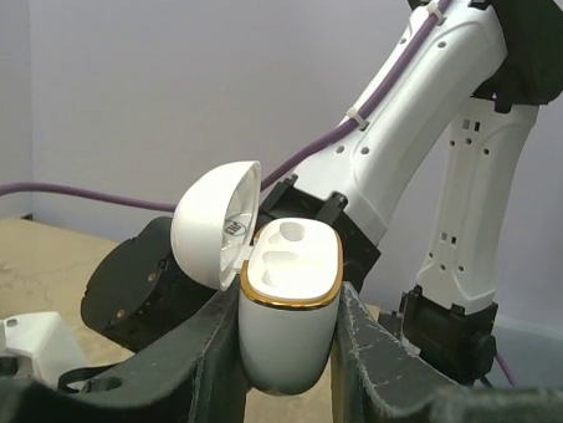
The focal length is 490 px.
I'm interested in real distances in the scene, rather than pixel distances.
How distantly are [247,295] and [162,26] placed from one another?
31.78 inches

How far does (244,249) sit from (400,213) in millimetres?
675

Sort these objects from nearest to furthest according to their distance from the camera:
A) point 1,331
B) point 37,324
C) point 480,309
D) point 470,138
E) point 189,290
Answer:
point 189,290, point 1,331, point 37,324, point 470,138, point 480,309

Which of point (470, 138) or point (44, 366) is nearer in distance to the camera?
point (44, 366)

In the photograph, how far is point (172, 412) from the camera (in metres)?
0.061

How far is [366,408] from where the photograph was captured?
0.059m

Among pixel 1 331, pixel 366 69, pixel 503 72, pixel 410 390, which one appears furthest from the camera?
pixel 366 69

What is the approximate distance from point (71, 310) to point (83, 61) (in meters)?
0.465

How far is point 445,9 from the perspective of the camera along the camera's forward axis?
0.331m

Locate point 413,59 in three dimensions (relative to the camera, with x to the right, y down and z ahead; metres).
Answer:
(0.090, -0.104, 0.326)

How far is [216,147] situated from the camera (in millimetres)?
838

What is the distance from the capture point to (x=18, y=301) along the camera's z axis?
65.0 centimetres

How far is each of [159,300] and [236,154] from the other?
612 millimetres

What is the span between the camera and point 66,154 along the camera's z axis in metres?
0.939

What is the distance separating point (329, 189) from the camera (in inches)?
11.90

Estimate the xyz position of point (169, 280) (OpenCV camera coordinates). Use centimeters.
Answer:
(-5.3, 3.3, 23.7)

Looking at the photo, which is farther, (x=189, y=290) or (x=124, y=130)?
(x=124, y=130)

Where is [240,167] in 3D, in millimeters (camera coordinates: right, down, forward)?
(-11, -12, 131)

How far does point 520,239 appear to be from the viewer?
0.720 metres

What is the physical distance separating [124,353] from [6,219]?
0.493 m

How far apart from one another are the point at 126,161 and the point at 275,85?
317 millimetres

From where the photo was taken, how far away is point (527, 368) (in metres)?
0.626

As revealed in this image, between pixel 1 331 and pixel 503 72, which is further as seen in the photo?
pixel 503 72
